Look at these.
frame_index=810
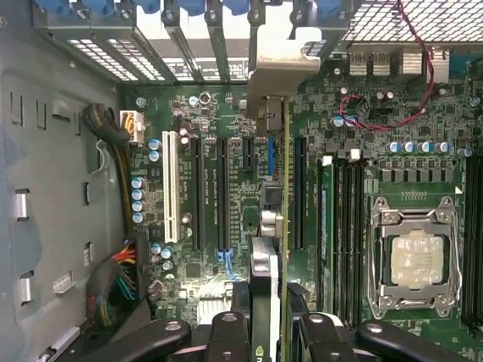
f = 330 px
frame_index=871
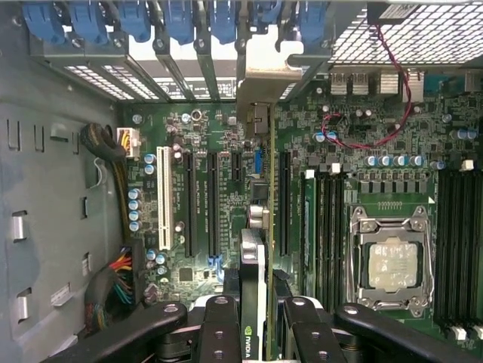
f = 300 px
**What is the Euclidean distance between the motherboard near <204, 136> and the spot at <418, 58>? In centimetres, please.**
17.1

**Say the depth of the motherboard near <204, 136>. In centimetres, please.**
25.6

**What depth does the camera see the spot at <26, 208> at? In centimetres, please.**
14.4

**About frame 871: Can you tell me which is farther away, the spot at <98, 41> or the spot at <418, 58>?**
spot at <418, 58>

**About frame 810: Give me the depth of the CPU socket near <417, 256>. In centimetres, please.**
26.3

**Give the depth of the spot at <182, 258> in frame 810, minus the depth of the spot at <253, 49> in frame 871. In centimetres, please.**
12.8

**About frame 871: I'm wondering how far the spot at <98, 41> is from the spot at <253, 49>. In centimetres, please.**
7.4

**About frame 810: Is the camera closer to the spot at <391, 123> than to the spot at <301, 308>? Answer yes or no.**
No

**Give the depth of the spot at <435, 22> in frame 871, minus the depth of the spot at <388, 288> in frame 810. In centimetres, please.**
-11.3

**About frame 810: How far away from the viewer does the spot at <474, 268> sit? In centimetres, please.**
26.9

